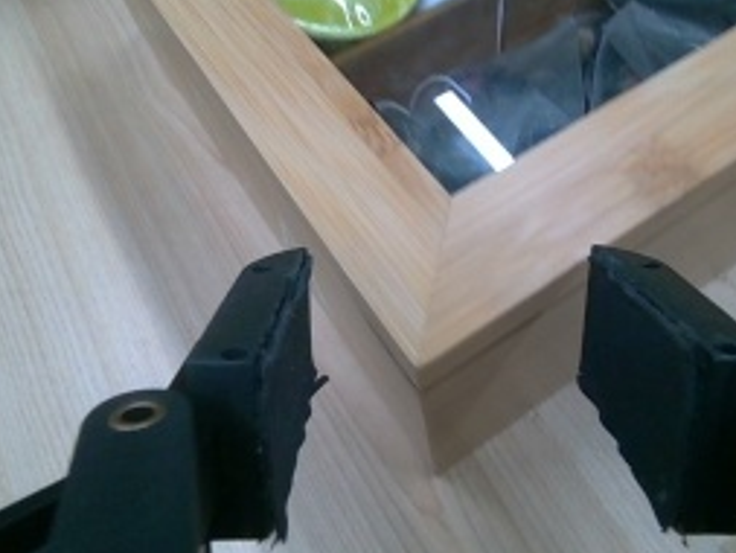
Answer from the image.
Question: how much farther is point <120, 184> compared to point <280, 438>
Give it in m. Leave out the unit.
Answer: 0.159

Question: Depth ordering question: the wooden tea box at <594, 193> in front of point <45, 77> relative to the camera? Write 1 for yes and 0 for no.
Answer: 1

Question: Guess how far point <336, 353> is from the lens. Give it in m. Leave out the unit.
Answer: 0.195

Question: what is distance of point <129, 149> to the camera
Give it in m. Leave out the unit.
Answer: 0.245

Question: Give the depth of point <507, 443> relative to the camera. Give it in m. Leave out the unit.
Answer: 0.177

Question: what is distance between point <336, 353> and the wooden tea box at <594, 193>
Give it in m. Leave out the unit.
Answer: 0.107

